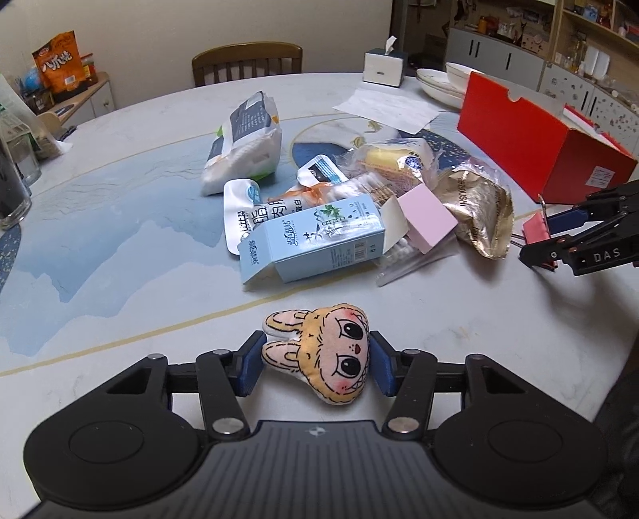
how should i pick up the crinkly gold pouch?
grip it gently by an edge so you don't squash or tear it.

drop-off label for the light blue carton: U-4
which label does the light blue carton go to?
it goes to U-4

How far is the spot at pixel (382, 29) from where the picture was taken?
1093 mm

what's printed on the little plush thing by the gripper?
it has a cartoon face with big dark eyes and long bunny-like ears.

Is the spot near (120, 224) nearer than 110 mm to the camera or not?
no

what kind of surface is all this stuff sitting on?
it's on a pale round table with a blue and white landscape-like design.

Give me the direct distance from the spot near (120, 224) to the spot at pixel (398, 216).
244 mm

